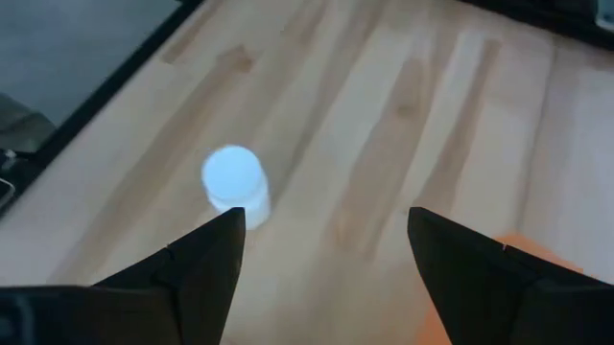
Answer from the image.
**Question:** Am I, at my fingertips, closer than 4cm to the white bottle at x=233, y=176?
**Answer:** nope

